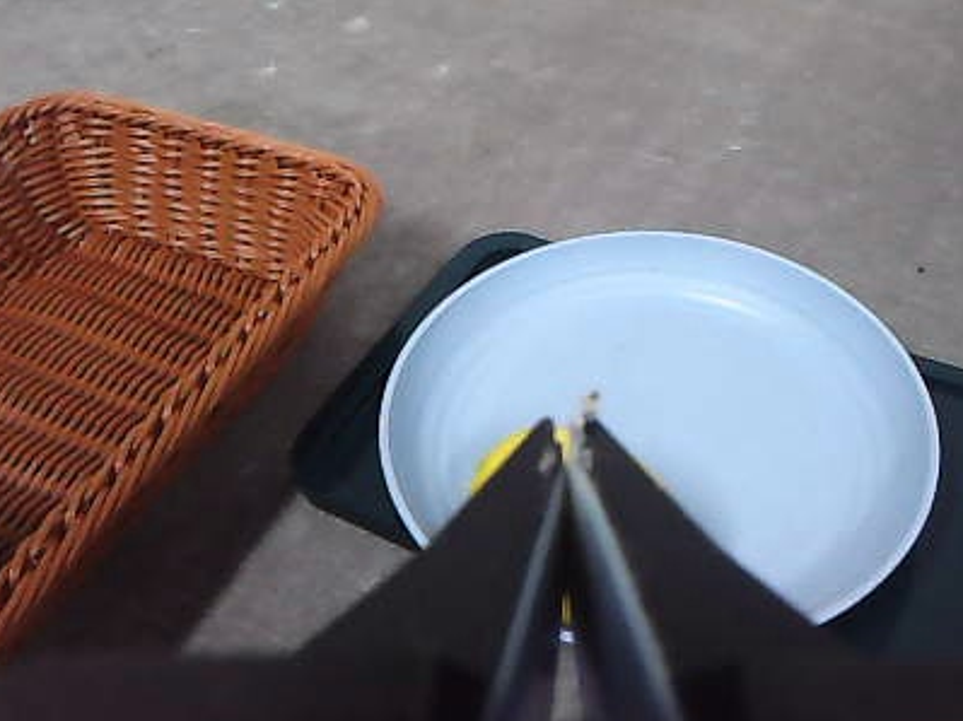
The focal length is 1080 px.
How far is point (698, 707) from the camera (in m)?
0.07
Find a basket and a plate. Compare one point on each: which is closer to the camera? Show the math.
Basket: at (47, 314), depth ~ 47.3 cm
Plate: at (759, 391), depth ~ 42.7 cm
Depths: 42.7 < 47.3
Closer to the camera: plate
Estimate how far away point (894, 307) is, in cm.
47.7
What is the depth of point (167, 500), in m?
0.41
